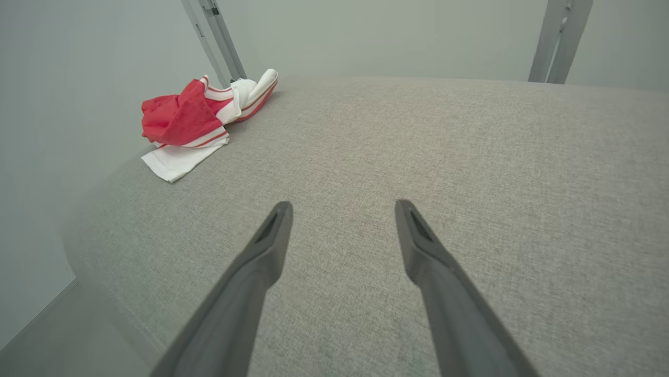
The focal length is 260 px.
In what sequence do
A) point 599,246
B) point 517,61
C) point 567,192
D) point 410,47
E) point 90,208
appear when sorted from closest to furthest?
1. point 599,246
2. point 567,192
3. point 90,208
4. point 517,61
5. point 410,47

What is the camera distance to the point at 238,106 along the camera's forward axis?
0.369 metres

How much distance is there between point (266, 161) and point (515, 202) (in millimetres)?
250

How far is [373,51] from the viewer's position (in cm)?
71.9

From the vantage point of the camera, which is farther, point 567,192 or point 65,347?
point 65,347

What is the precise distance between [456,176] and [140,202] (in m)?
0.364

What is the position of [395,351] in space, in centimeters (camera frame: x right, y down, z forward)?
(3.6, 9.6, 15.0)

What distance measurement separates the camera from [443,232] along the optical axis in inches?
7.48

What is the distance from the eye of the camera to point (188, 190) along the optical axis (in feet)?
1.007

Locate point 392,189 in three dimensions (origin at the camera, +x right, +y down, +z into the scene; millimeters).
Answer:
(52, 2, 230)

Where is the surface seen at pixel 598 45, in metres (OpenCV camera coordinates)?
(0.526, -0.284, 0.481)

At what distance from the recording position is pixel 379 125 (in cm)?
30.9

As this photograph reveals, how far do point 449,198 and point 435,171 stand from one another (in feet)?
0.112

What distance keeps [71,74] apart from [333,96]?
0.649 m

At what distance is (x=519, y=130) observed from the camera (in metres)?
0.253

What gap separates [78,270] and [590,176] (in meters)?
0.549

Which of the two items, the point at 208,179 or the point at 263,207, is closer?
the point at 263,207

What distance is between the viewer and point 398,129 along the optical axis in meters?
0.295

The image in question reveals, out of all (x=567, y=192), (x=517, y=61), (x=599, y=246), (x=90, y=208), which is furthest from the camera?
(x=517, y=61)

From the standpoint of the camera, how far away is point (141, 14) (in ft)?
2.230

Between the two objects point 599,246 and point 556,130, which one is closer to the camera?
point 599,246

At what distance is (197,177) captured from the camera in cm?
32.1

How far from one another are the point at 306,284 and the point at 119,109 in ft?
2.584
